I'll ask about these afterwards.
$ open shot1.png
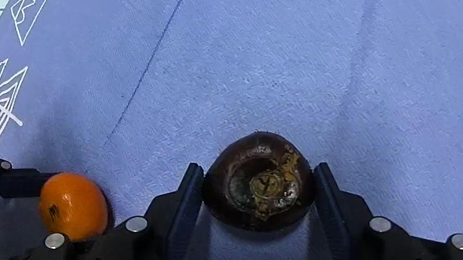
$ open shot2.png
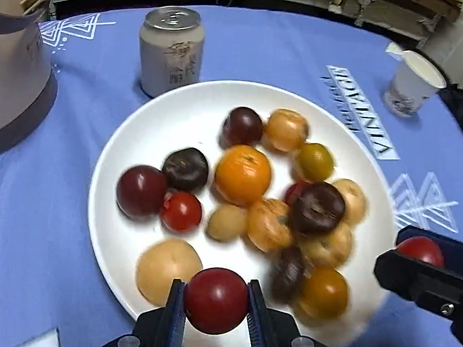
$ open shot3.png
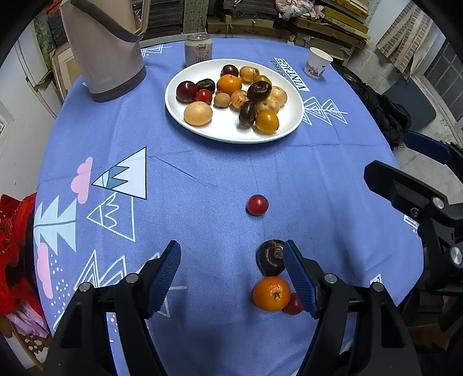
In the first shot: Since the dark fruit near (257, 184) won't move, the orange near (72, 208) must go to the right in the image to meet it.
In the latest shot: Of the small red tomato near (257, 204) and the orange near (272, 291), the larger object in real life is the orange.
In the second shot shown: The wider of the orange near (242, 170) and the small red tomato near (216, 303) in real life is the orange.
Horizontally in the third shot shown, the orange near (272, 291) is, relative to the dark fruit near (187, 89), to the right.
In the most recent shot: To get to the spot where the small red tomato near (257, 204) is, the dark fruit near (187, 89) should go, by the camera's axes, 11.0 cm right, 19.5 cm down and 3.5 cm back.
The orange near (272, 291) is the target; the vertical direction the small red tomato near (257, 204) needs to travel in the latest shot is down.
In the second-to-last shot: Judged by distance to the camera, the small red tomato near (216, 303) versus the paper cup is closer.
